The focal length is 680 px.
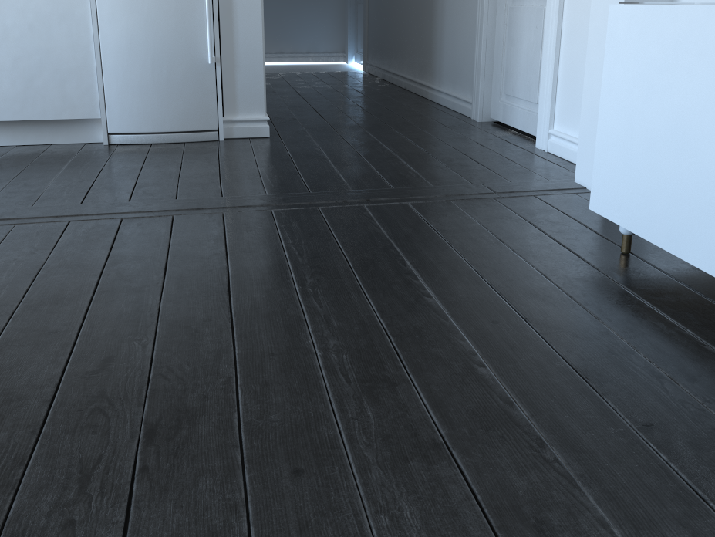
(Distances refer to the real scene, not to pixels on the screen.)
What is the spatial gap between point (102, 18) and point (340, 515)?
303cm

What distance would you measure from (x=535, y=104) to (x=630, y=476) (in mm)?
2855

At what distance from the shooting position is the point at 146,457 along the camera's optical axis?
1.18 m

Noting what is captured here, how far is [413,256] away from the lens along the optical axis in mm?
2048

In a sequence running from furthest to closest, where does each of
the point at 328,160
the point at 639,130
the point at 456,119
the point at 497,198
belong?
the point at 456,119
the point at 328,160
the point at 497,198
the point at 639,130

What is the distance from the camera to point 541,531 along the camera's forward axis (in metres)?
1.04

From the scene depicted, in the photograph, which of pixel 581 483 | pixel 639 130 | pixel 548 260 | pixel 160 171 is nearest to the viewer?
pixel 581 483

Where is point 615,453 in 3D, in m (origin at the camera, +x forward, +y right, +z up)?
(1.20, 0.44, -0.31)

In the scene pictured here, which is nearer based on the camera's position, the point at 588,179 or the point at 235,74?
the point at 588,179

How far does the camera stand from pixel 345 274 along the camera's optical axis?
6.28 feet

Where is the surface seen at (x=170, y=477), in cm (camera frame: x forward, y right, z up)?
(113, -30, -33)

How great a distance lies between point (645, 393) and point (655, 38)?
914 mm

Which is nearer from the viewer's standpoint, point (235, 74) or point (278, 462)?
point (278, 462)

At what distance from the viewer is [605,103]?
1.95m

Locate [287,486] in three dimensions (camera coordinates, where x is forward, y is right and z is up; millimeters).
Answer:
(1114, -111, -339)

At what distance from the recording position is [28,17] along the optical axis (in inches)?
127

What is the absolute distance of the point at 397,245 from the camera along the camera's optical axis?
2.13 meters

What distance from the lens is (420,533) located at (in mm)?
1028

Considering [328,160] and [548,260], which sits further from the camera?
[328,160]

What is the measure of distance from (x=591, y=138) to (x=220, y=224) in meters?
1.50

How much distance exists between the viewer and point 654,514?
3.51 ft

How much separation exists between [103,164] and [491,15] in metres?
2.44

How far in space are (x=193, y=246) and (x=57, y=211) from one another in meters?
0.65
